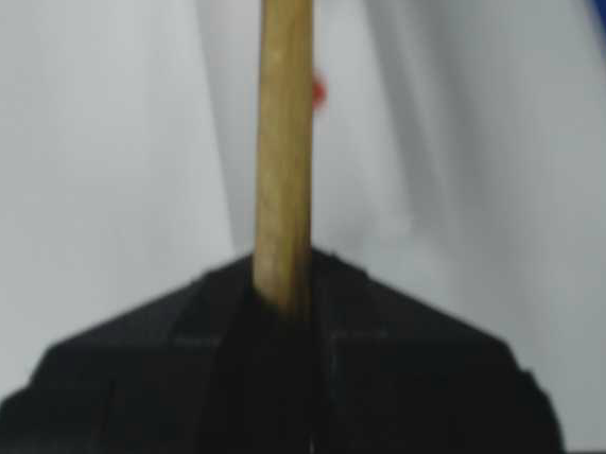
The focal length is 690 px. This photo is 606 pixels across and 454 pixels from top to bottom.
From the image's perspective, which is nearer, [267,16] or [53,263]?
[267,16]

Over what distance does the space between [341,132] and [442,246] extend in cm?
4.9

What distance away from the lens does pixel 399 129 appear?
9.27 inches

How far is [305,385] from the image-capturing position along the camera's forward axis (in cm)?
12.1

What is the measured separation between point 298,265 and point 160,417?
58mm

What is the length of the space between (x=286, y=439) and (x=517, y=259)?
0.130 m

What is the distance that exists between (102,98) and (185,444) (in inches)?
7.64

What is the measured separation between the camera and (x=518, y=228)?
0.740ft

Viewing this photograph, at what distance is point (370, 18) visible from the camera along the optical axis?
248 mm

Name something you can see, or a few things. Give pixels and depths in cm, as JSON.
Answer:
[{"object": "handle", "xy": [283, 124], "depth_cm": 12.9}]

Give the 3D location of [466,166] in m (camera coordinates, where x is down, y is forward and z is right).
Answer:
(-0.020, 0.232, 0.055)

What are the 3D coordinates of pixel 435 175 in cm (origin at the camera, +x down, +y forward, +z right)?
(-1.7, 23.1, 4.4)

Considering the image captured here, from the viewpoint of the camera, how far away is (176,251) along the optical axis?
0.223 m

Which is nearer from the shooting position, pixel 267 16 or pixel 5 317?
pixel 267 16

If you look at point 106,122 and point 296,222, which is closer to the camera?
point 296,222

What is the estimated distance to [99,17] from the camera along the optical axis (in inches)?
9.79

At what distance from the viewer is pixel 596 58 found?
0.246 m

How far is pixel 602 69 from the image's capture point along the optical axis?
0.802ft
